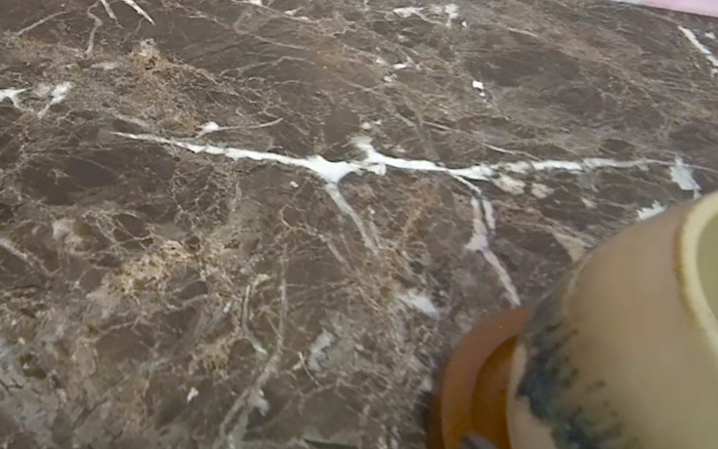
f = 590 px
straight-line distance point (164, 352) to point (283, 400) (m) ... 0.043
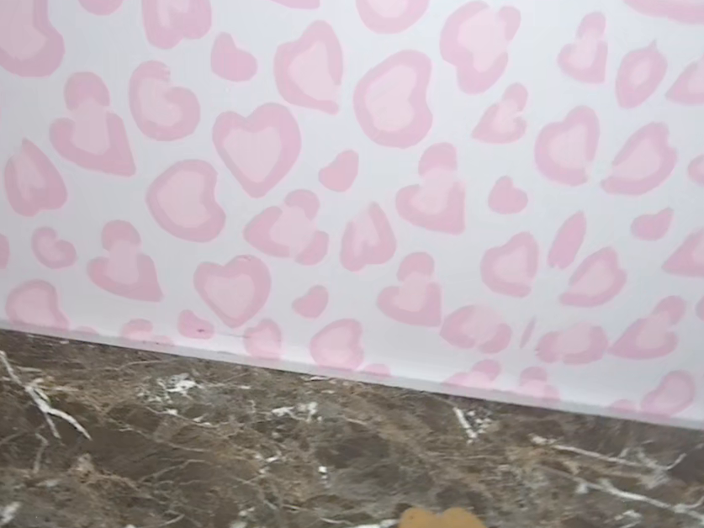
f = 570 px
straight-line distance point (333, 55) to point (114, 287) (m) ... 0.280
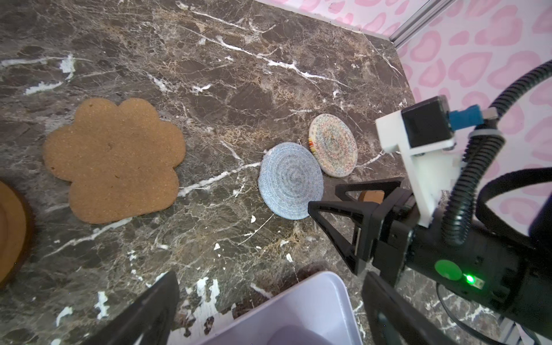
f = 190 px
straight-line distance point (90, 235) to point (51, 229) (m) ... 0.028
